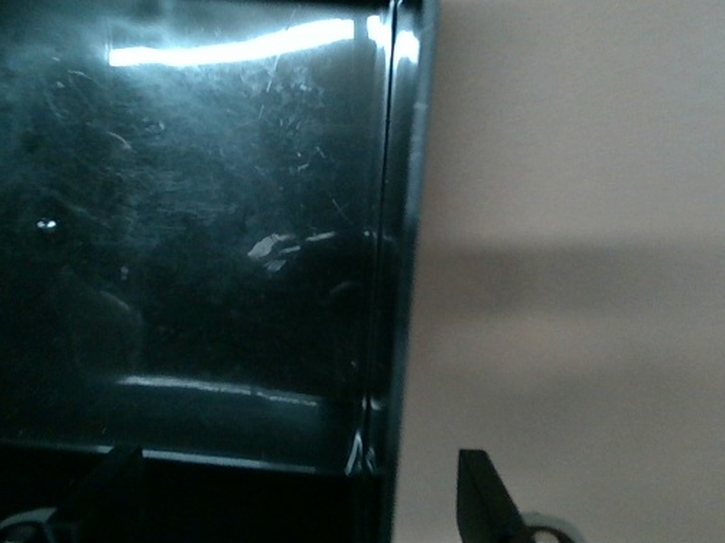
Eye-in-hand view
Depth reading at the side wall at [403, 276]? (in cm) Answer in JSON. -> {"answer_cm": 14.2}
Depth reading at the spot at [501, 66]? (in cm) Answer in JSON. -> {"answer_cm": 23.2}
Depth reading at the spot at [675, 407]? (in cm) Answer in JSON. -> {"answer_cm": 25.9}
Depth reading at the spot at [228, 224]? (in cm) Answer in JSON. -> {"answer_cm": 24.4}
